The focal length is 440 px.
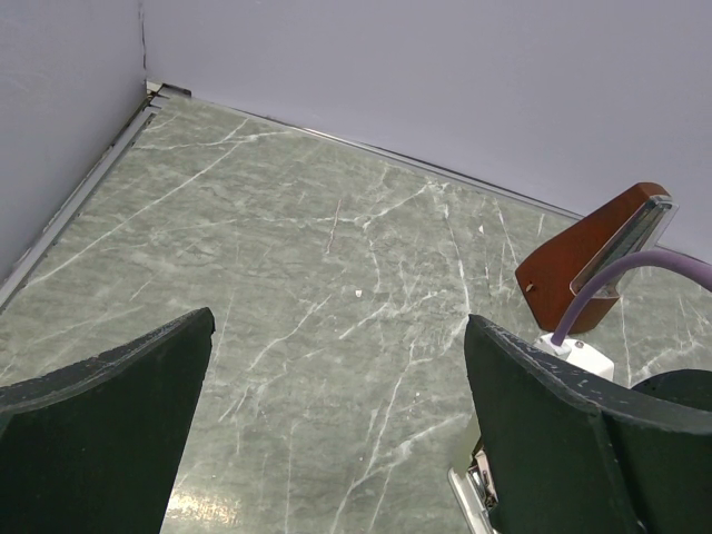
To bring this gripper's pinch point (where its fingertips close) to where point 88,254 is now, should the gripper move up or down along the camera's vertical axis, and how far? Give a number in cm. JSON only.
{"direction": "up", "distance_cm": 3.4}

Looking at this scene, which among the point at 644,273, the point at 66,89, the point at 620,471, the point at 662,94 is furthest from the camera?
the point at 644,273

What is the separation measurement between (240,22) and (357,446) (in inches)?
22.22

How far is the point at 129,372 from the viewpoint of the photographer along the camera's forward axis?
0.095m

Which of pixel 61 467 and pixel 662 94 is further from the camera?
pixel 662 94

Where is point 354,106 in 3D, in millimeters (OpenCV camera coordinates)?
(0, -255, 677)

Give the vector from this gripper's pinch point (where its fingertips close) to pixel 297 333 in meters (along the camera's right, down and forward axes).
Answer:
(-0.055, 0.050, 0.317)

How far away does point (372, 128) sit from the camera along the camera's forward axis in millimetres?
702

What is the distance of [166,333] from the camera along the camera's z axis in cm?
11.8

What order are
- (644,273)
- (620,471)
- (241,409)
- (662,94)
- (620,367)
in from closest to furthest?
(620,471)
(241,409)
(620,367)
(662,94)
(644,273)

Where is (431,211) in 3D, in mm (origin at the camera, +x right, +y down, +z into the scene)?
(115, -87, 655)

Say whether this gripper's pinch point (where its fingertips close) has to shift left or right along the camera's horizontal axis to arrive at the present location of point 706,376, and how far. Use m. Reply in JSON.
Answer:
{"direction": "right", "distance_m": 0.188}

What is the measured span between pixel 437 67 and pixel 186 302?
1.539 feet

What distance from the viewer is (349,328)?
0.489 metres

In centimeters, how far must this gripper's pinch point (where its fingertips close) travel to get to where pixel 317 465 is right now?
29.1

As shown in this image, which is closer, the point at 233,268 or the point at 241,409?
the point at 241,409

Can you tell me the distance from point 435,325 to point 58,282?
40.7 centimetres

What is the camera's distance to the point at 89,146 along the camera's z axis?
0.544 meters

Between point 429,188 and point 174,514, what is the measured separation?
0.542 meters

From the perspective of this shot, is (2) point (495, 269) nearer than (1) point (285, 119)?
Yes

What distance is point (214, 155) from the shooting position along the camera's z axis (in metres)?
0.596

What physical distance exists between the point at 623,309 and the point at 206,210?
0.611 metres

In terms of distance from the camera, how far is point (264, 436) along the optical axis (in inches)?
15.48

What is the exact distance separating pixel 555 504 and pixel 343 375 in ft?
1.248

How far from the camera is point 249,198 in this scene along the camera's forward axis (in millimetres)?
566

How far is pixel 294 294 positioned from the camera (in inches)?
19.54

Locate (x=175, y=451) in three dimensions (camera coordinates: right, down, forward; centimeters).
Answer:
(-4.9, 5.0, 11.9)
